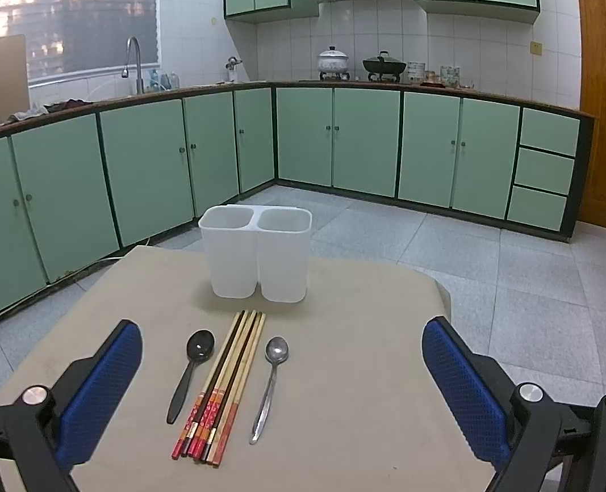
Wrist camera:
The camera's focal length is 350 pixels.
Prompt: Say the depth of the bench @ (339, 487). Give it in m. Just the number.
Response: 0.255

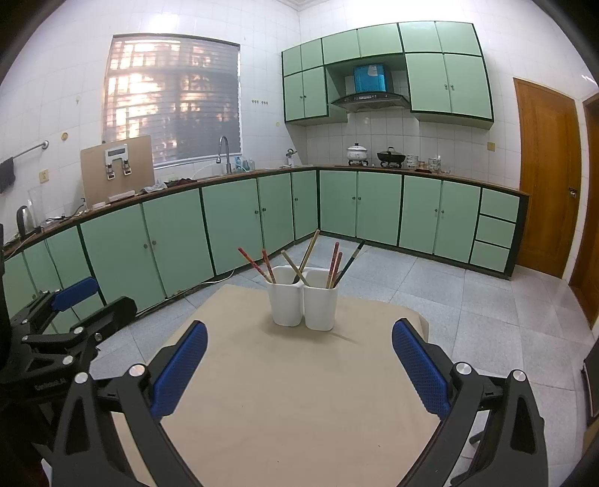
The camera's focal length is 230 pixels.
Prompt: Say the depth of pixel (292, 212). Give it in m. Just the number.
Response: 2.225

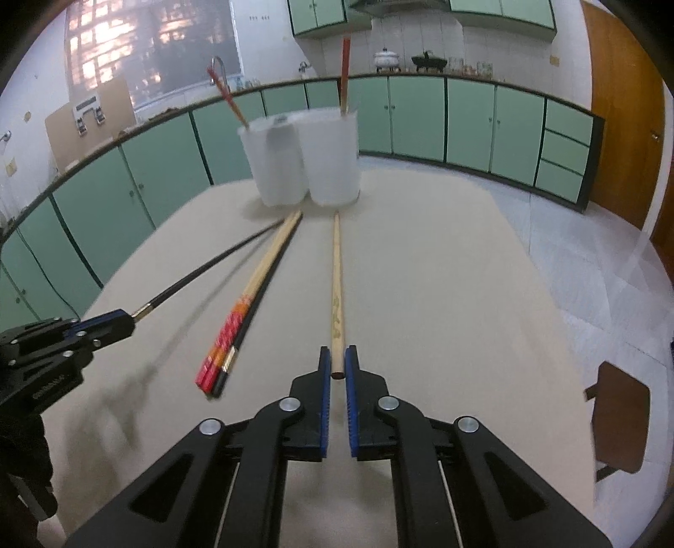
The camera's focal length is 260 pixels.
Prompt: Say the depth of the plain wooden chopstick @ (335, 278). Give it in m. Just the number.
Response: 0.224

